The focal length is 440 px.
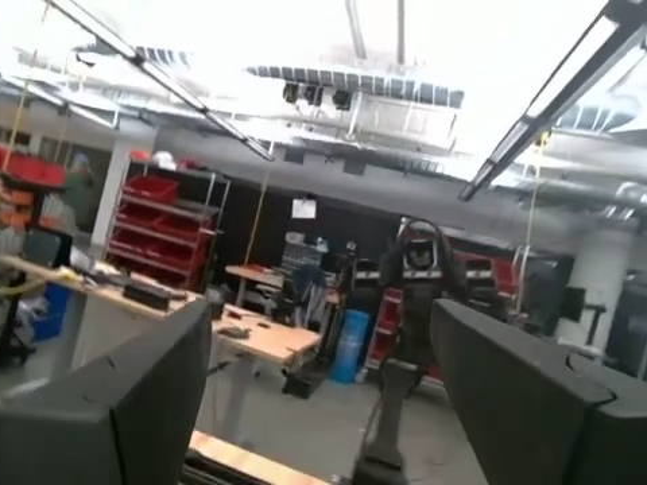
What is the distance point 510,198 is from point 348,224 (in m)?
1.709

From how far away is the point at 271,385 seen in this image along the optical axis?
3797 millimetres

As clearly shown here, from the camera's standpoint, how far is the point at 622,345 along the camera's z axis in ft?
14.188

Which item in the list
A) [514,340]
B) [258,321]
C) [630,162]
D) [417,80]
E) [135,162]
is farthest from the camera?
[135,162]

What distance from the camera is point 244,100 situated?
4434 mm

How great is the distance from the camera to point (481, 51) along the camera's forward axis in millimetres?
3123

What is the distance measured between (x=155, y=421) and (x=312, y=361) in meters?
2.497

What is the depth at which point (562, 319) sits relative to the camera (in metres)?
4.192

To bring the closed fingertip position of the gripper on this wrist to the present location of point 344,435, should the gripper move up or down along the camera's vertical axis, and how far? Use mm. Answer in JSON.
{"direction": "down", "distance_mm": 1405}

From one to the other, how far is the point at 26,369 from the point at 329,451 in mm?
2167

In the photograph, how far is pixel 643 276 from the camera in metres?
4.358

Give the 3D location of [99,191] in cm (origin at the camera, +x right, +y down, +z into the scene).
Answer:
(-260.5, -58.8, 484.2)

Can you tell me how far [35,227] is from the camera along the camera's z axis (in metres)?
2.528

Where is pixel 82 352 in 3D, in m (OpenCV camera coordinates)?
(-1.661, 0.758, 2.856)

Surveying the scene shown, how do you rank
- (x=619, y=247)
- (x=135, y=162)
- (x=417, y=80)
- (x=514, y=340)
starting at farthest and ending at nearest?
(x=135, y=162) > (x=619, y=247) > (x=417, y=80) > (x=514, y=340)

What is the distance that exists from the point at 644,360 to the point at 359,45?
12.763ft

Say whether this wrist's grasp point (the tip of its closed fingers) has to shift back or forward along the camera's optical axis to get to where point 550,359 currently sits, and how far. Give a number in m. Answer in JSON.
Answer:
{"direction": "back", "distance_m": 0.033}

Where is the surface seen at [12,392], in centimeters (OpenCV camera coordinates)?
(-189.3, 91.7, 247.1)

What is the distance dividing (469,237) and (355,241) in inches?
48.10

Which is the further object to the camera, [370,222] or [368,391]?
[370,222]

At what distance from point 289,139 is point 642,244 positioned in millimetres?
3654

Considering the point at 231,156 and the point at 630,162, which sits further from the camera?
the point at 231,156

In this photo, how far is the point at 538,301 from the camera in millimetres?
4475

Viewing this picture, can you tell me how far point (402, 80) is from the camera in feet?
11.439

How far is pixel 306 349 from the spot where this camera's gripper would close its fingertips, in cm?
229.0

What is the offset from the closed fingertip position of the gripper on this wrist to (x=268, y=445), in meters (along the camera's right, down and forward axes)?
(-0.355, 1.285, 2.654)

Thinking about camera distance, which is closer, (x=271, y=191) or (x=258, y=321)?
(x=258, y=321)
